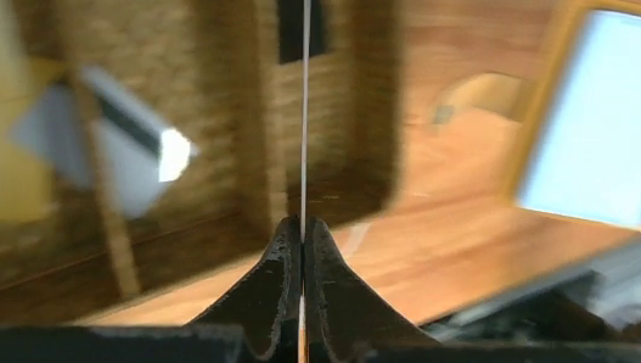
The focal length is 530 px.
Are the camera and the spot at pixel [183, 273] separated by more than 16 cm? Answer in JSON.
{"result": true}
